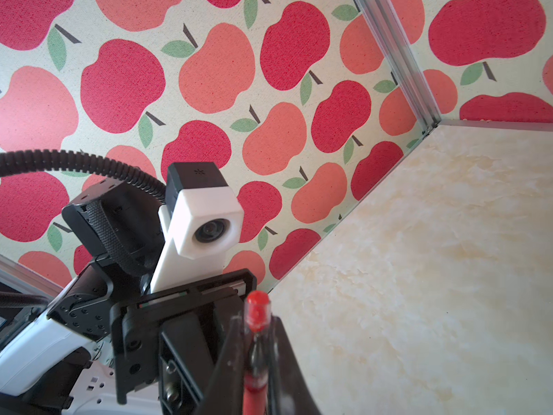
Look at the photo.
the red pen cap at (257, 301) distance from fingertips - 2.2 centimeters
